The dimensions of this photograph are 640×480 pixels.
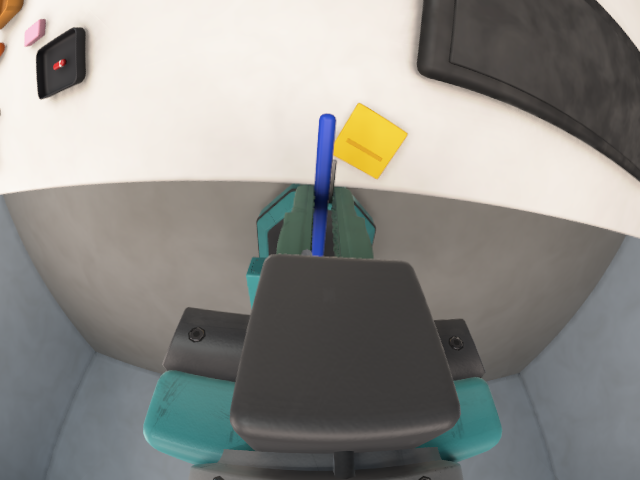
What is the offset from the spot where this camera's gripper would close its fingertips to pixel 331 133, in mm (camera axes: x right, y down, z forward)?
(4, -33, -28)

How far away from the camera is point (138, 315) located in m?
1.566

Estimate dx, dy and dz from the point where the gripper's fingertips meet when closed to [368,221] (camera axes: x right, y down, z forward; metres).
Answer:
(0.181, -0.042, 0.793)

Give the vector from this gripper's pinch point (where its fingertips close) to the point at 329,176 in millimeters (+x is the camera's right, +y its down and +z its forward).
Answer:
(4, -11, -12)

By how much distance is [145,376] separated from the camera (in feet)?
6.882

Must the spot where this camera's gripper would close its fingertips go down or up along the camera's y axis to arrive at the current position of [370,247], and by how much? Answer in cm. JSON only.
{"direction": "down", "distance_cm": 3.1}

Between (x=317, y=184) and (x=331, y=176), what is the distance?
1.0cm

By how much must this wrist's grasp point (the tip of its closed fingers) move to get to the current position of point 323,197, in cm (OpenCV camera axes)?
(0.0, 0.1, -0.5)

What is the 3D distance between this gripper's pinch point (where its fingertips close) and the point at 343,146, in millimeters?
83

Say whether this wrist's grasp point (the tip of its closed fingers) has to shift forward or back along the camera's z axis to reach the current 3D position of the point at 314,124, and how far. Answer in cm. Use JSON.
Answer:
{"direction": "forward", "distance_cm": 4.9}

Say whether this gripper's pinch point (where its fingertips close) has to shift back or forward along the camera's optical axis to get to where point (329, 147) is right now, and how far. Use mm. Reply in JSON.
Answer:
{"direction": "back", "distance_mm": 23}

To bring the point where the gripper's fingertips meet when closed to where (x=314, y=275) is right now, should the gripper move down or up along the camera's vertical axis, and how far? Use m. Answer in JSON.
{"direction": "down", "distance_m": 0.034}

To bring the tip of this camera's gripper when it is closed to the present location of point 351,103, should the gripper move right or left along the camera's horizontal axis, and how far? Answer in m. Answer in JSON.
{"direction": "right", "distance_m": 0.026}

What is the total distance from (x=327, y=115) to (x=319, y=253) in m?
0.096

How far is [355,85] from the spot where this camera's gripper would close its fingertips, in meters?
0.113

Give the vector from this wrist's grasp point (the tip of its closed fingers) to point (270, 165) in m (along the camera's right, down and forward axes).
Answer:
(-0.050, -0.044, 0.071)

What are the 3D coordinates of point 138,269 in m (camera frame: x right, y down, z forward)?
(-1.100, 0.179, 1.293)

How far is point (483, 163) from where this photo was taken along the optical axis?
0.751ft

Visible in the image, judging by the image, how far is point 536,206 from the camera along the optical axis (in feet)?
0.834
